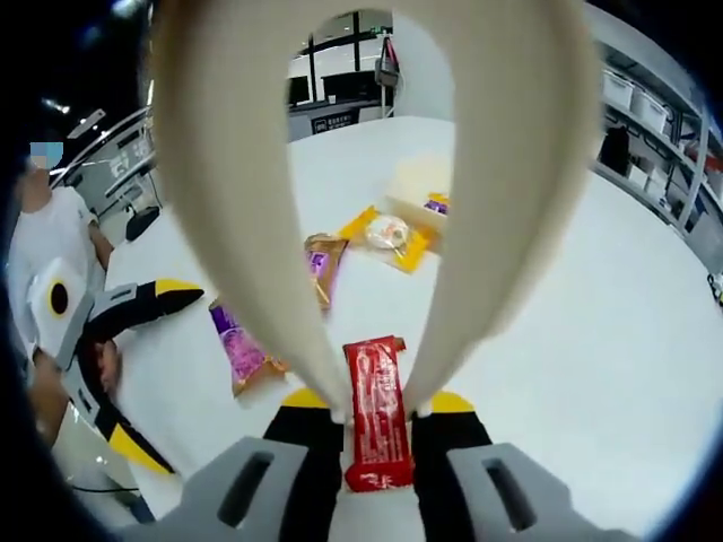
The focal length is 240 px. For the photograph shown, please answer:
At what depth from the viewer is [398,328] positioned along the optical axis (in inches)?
6.15

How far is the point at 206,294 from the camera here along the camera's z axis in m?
0.181

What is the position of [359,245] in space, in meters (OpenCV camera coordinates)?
(-0.013, -0.032, 0.213)

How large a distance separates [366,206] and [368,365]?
200mm

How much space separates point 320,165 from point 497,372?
0.405 meters

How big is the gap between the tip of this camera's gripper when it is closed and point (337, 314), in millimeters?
61

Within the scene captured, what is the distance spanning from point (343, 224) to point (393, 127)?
592 mm

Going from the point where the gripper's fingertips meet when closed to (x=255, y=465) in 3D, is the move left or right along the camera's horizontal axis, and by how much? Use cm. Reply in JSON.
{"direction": "left", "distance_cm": 4.4}

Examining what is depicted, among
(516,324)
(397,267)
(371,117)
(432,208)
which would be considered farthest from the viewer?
(371,117)

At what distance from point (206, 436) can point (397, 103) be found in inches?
108.64

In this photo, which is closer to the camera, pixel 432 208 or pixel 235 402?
pixel 235 402

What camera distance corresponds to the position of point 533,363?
129 millimetres

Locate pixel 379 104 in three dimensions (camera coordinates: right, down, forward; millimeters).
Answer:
(52, -1820, 1963)

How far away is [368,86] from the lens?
1936 millimetres

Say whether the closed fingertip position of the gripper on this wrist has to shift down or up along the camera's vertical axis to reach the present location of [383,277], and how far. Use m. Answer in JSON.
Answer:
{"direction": "up", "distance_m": 0.059}

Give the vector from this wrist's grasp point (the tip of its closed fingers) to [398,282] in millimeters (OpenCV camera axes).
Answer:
(7, -54, 56)

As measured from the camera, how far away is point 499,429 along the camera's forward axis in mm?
104

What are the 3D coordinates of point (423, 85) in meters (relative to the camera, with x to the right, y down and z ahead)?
(0.478, -1.913, 1.707)

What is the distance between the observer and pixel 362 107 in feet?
6.088

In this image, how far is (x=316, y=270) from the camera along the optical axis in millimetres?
175

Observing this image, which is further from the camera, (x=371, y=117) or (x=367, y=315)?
(x=371, y=117)

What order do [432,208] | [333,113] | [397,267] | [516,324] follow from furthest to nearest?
[333,113]
[432,208]
[397,267]
[516,324]

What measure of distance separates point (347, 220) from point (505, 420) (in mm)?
228

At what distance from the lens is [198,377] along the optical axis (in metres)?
0.126

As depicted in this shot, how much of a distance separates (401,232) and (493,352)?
0.402ft

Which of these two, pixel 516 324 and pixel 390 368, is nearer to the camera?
pixel 390 368

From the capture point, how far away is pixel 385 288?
0.180 meters
